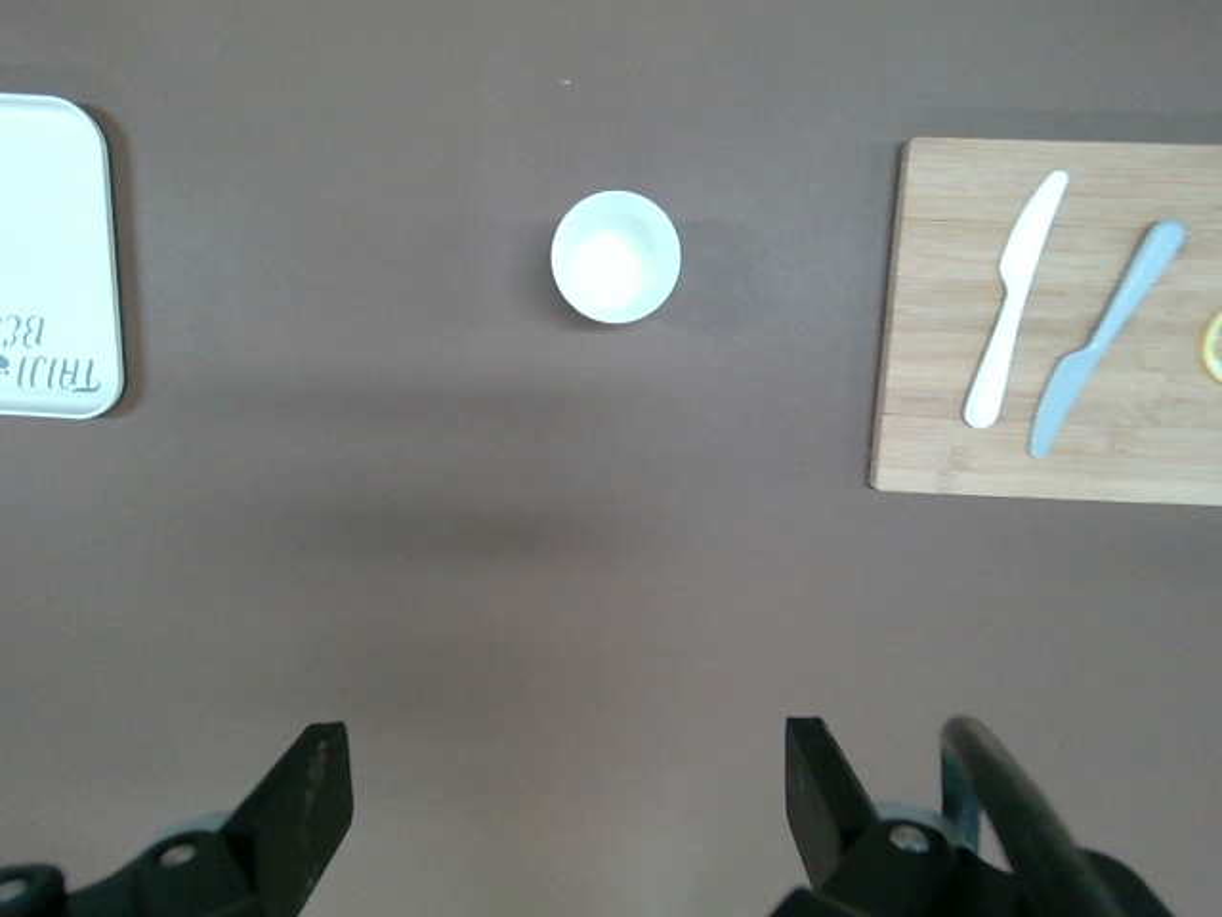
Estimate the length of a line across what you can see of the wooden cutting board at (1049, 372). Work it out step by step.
Physical size ~ 24.0 cm
Edge pixels: (1045, 497), (1057, 142)
Size in pixels = sqrt((1057 - 1045)**2 + (497 - 142)**2) = 355 px
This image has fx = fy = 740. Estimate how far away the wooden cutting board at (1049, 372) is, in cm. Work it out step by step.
Depth = focal length * physical size / size in pixels = 740 * 24.0 / 355 = 50.0 cm
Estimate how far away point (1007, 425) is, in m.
0.52
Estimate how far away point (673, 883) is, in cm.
60.6
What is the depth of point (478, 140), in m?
0.51
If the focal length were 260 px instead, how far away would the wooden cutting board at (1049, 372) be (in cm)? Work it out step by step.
Depth = focal length * physical size / size in pixels = 260 * 24.0 / 355 = 17.6 cm
